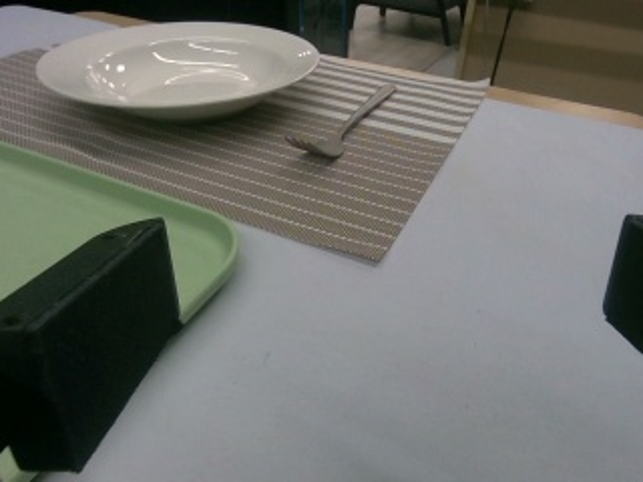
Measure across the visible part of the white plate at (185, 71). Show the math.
Actual span ≈ 19.4 cm
Edges: (37, 71), (310, 71)
Span in the image = 310 - 37 = 273 px
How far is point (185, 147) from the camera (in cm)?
30.5
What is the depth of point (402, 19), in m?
3.73
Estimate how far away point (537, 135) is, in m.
0.35
